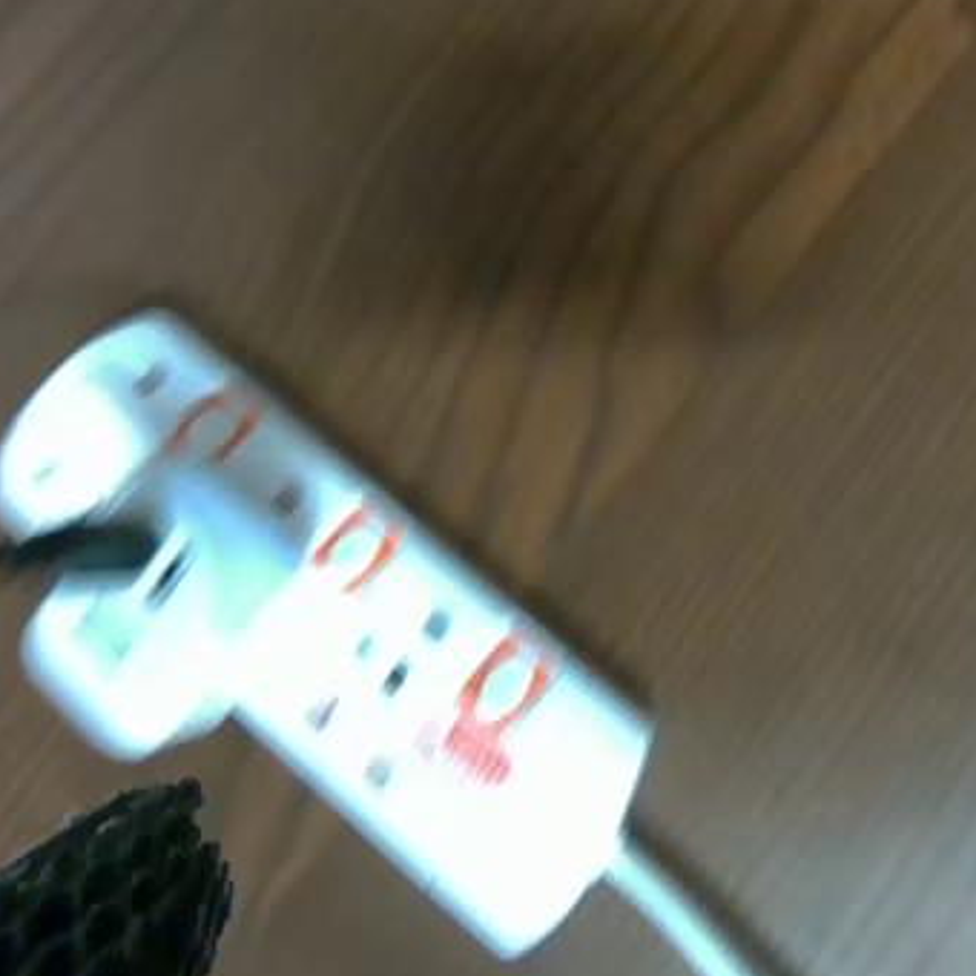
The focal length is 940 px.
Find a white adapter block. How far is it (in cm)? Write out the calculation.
Position in the image: (308, 621)
Endpoints: (11, 427), (575, 898)
Size in the image = √((575 − 11)² + (898 − 427)²) = 735 px
Actual size ≈ 20.5 cm
Depth = focal length × actual size ÷ size in the image = 940 × 20.5 ÷ 735 = 26.2 cm
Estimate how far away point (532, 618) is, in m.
0.263
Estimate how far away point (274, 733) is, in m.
0.249
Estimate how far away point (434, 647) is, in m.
0.242
